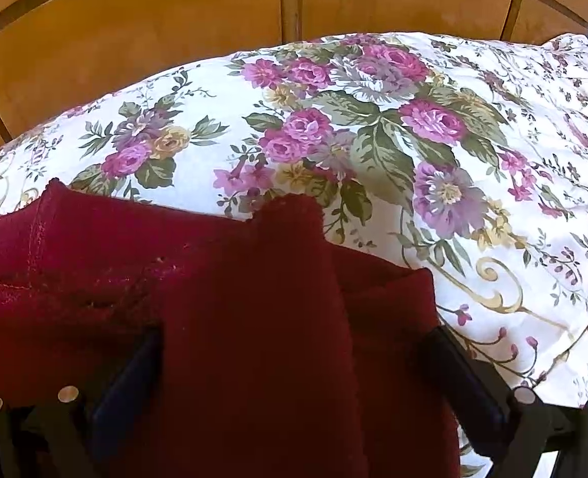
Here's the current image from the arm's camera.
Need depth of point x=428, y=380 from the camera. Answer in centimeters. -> 9.9 centimeters.
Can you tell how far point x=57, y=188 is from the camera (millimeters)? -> 130 millimeters.
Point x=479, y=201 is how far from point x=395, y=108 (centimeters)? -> 9.7 centimeters.
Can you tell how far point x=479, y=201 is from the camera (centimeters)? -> 16.6 centimeters.
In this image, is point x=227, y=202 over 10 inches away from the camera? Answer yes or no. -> No.
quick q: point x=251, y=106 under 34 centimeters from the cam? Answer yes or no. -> Yes.
